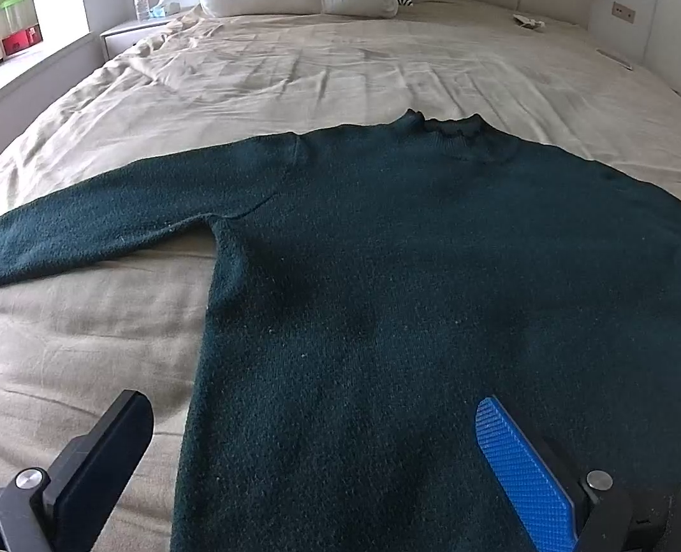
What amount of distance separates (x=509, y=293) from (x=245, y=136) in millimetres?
360

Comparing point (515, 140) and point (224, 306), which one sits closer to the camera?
point (224, 306)

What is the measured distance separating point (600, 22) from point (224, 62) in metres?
2.06

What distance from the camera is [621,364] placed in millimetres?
246

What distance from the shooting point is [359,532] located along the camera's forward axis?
17.4 centimetres

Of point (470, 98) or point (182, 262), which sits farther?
point (470, 98)

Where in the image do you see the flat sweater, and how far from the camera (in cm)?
(390, 267), 30.6 cm

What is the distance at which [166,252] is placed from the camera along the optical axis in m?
0.32

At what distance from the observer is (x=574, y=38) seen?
1189 millimetres

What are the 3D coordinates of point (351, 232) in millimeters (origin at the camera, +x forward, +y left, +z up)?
(332, -9, 37)

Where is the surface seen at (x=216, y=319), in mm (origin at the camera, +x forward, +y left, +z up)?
(261, 85, -30)

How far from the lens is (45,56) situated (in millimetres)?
1138

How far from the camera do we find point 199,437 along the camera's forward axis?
0.20m

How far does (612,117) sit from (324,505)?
848mm

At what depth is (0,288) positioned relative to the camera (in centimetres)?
28.2

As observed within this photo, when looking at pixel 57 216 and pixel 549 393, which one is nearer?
pixel 549 393

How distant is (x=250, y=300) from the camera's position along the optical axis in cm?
27.4

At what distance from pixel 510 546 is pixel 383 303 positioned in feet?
0.61
